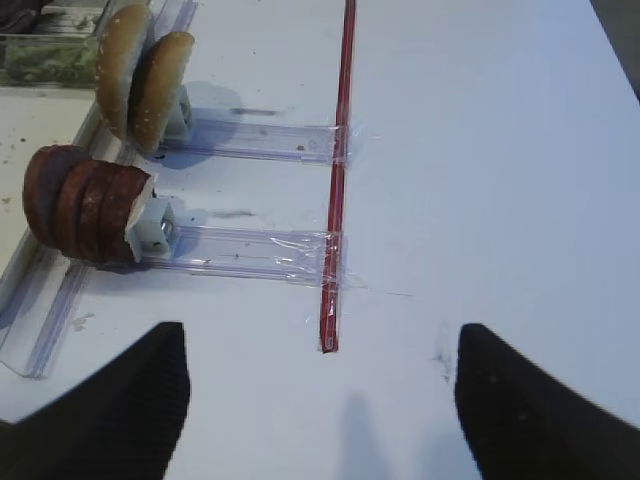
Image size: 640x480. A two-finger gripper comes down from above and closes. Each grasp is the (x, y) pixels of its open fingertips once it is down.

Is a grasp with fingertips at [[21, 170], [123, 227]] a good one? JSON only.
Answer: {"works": false, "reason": "slips"}

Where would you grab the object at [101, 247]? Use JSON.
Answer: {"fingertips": [[21, 241], [170, 179]]}

